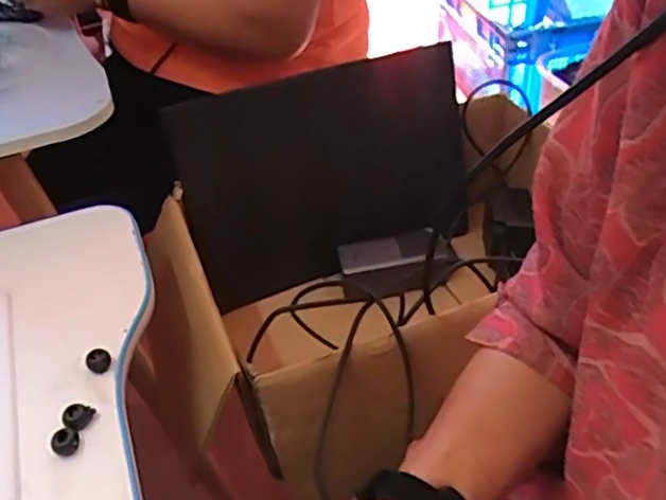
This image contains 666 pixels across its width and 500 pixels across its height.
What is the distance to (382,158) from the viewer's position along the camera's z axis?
0.80 m

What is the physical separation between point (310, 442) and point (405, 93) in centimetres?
42.2

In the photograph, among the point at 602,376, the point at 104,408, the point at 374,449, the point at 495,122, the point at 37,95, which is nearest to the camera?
the point at 602,376

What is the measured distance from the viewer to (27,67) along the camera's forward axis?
0.76 meters

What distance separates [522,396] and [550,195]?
0.387 feet

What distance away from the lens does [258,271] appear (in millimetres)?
798

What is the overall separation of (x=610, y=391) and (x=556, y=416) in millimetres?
74

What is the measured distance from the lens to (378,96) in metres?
0.77

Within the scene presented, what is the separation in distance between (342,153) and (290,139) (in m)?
0.07

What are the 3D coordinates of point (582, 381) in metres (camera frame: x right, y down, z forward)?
(0.127, 0.067, 0.338)

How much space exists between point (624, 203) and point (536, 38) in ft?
4.96

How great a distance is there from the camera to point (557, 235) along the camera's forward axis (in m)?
0.38

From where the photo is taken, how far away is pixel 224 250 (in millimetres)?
768

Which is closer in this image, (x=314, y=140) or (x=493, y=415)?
(x=493, y=415)

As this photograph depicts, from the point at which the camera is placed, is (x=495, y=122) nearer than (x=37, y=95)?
No

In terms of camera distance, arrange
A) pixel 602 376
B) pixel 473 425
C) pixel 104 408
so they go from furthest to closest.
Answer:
pixel 104 408 > pixel 473 425 > pixel 602 376

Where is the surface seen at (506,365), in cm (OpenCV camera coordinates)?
(10.3, 6.9, 39.5)

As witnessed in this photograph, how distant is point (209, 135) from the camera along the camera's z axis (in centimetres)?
70.2

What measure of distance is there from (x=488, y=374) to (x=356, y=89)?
0.45 m

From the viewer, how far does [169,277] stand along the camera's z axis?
2.125 ft

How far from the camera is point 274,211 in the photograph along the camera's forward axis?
77.5cm

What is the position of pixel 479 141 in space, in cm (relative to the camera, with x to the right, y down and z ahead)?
(18.3, -13.5, 82.5)
